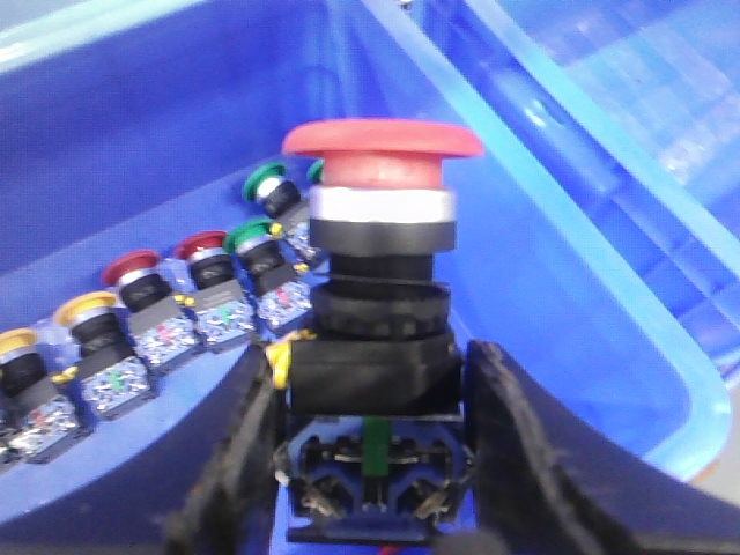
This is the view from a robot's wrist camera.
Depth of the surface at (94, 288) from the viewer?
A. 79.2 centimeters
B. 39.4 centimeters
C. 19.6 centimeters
B
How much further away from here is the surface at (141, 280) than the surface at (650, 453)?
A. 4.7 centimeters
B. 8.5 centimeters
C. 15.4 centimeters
C
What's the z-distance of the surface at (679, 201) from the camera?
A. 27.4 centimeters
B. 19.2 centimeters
A
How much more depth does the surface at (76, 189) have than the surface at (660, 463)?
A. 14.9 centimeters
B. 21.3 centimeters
A
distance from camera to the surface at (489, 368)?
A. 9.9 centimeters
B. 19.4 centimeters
A
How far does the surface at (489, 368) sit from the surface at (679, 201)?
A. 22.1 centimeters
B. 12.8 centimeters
A
